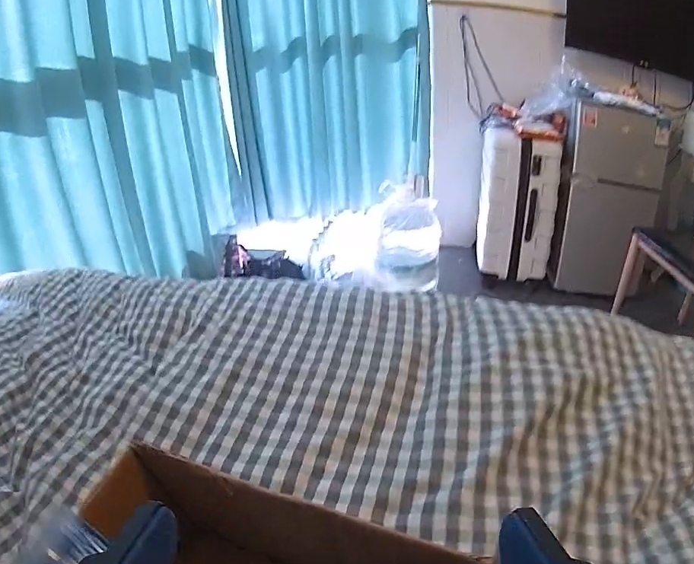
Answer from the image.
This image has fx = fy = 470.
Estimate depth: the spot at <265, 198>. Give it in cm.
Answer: 237
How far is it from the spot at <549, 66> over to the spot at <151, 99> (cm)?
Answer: 158
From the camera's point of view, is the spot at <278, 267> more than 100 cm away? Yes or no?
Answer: Yes
